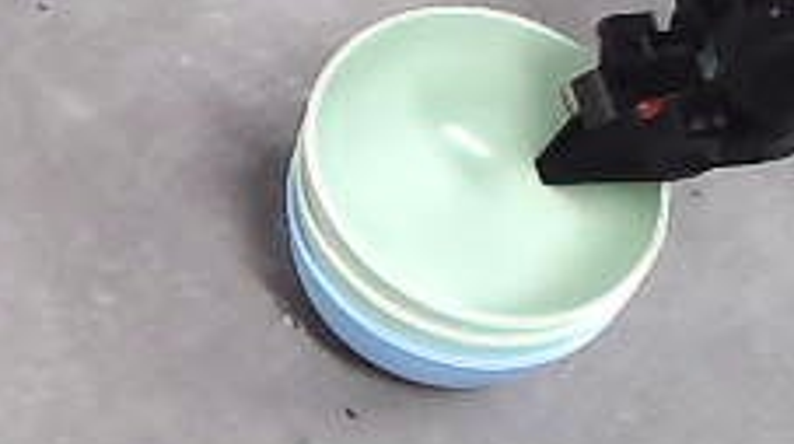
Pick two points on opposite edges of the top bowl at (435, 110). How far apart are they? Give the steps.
Real span ≈ 14.0 cm
Edges: (385, 18), (562, 323)
Apparent span = √((562 - 385)² + (323 - 18)²) = 353 px
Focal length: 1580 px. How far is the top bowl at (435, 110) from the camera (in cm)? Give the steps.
Distance from the camera = focal length · real span / apparent span = 1580 · 14.0 / 353 = 62.7 cm
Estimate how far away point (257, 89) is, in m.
0.71
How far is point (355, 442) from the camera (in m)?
0.61
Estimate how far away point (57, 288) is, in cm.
63.9
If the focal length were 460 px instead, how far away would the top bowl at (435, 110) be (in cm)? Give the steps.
Distance from the camera = focal length · real span / apparent span = 460 · 14.0 / 353 = 18.2 cm
